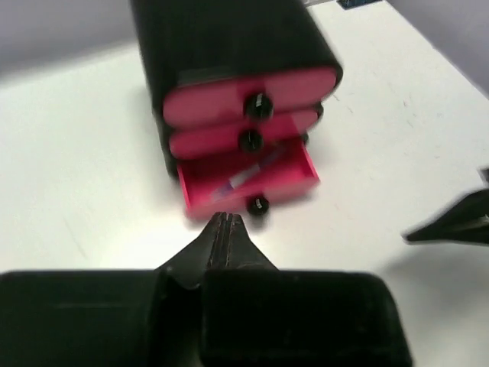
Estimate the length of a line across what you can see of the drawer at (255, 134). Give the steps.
Real size ≈ 17.6 cm
Edges: (170, 149), (313, 125)
Size in pixels = √((313 − 170)² + (149 − 125)²) = 145 px
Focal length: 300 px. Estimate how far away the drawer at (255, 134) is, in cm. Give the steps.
Depth = focal length × real size ÷ size in pixels = 300 × 17.6 ÷ 145 = 36.4 cm
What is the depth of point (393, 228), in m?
0.416
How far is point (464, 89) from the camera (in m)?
0.550
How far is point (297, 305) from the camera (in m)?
0.032
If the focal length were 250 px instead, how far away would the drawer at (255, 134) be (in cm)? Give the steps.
Depth = focal length × real size ÷ size in pixels = 250 × 17.6 ÷ 145 = 30.3 cm
